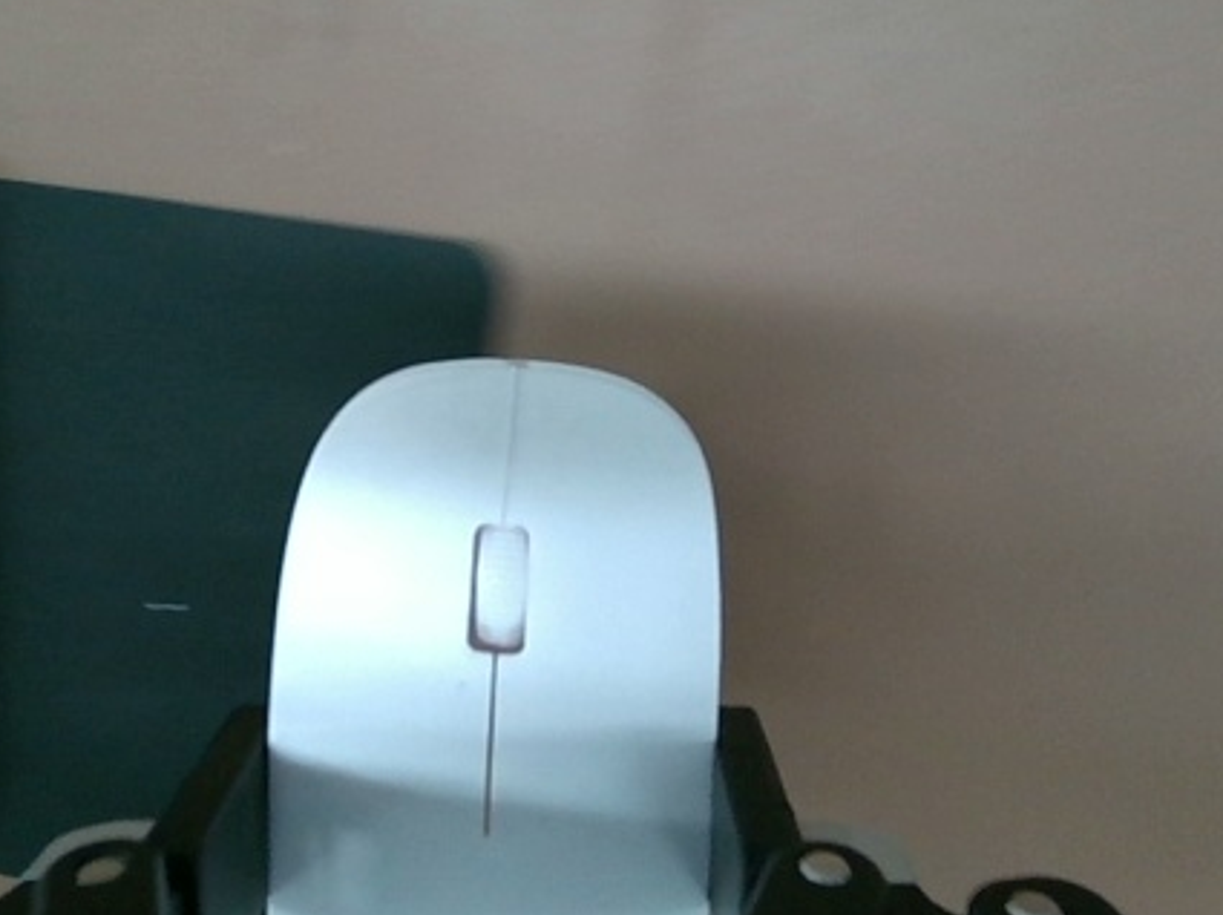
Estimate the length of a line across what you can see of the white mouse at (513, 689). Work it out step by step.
True size ≈ 6.0 cm
Edge pixels: (271, 689), (717, 689)
Size in the image = 717 - 271 = 446 px
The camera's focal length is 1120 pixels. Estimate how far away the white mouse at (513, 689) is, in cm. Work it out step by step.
Distance = focal length * true size / size in the image = 1120 * 6.0 / 446 = 15.1 cm
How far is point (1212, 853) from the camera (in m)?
0.294
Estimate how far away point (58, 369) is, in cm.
30.0
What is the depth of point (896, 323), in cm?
27.8
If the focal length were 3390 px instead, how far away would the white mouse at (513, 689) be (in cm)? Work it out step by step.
Distance = focal length * true size / size in the image = 3390 * 6.0 / 446 = 45.6 cm
